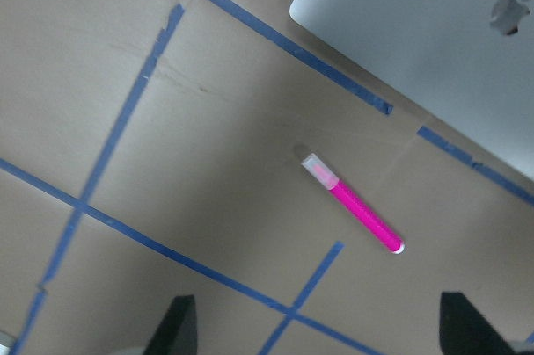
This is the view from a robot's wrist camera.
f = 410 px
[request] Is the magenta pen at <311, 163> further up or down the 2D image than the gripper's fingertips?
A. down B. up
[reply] B. up
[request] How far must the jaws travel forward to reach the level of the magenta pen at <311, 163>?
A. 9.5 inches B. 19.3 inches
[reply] A. 9.5 inches
